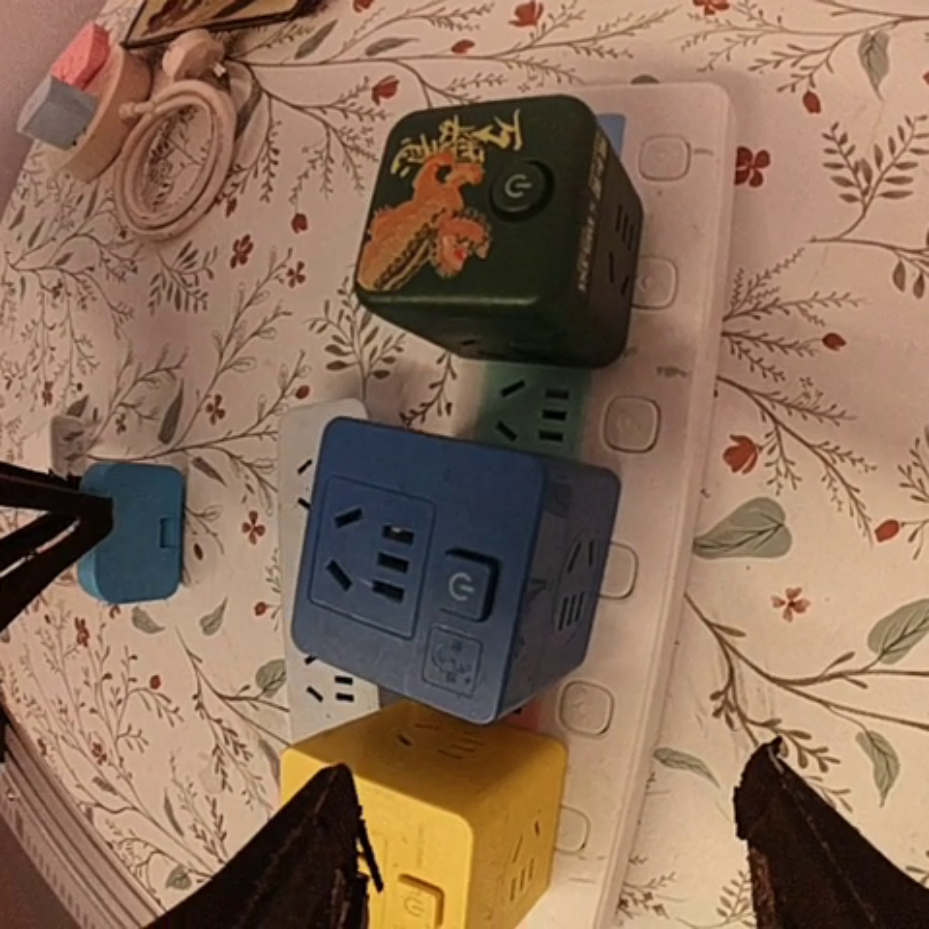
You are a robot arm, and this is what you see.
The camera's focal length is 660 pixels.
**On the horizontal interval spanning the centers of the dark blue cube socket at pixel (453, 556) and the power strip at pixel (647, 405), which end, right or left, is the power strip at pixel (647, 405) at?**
Right

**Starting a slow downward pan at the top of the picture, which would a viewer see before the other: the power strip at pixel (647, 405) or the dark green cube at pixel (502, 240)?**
The dark green cube

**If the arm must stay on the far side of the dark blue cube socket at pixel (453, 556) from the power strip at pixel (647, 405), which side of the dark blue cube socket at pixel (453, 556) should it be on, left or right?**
Left

